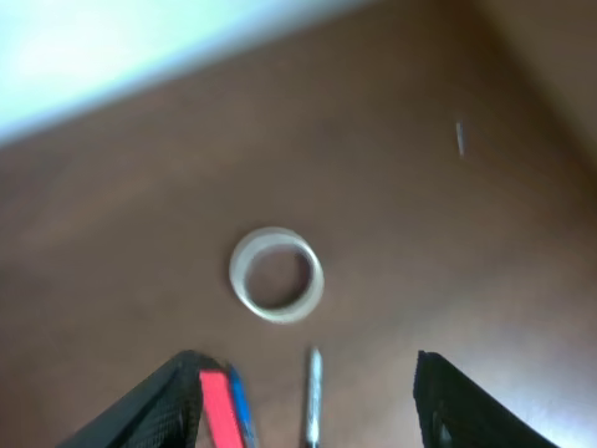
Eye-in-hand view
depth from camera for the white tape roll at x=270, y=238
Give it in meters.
The depth is 0.461 meters.
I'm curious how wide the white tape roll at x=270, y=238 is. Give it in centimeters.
11.1 centimeters wide.
